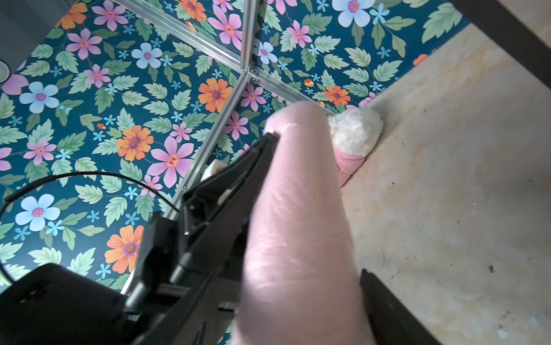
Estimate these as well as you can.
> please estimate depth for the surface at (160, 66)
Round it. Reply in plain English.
The surface at (160, 66) sits 0.67 meters from the camera.
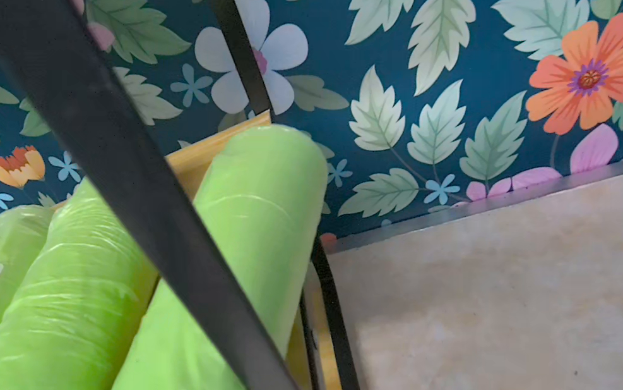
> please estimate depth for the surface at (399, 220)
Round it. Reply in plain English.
The surface at (399, 220) sits 0.46 meters from the camera.
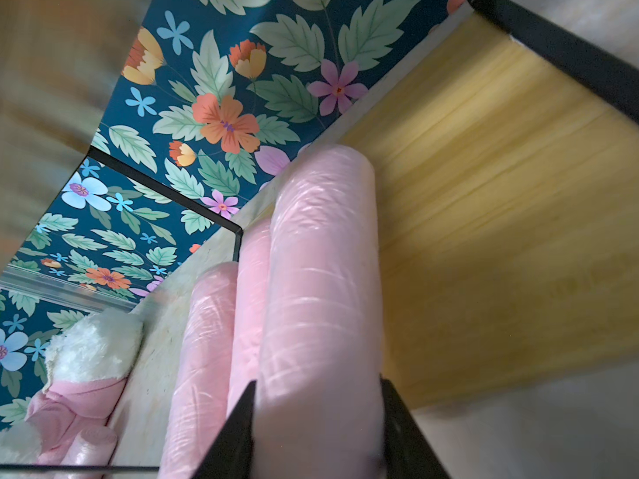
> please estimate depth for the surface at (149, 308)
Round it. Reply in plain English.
The surface at (149, 308) sits 0.54 meters from the camera.
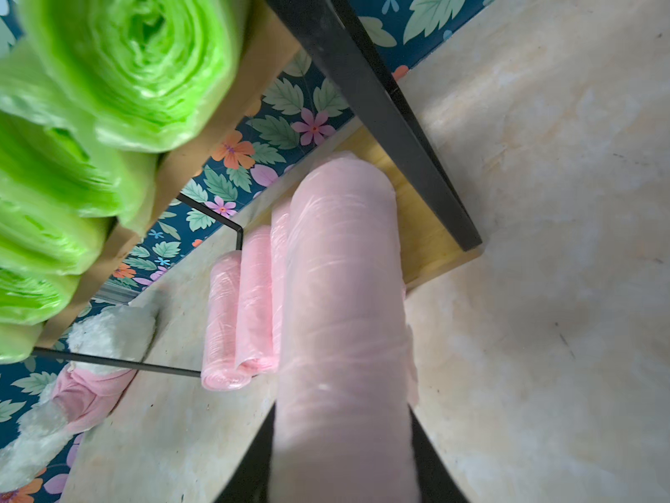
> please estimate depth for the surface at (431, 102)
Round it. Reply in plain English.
The surface at (431, 102) sits 0.28 meters from the camera.
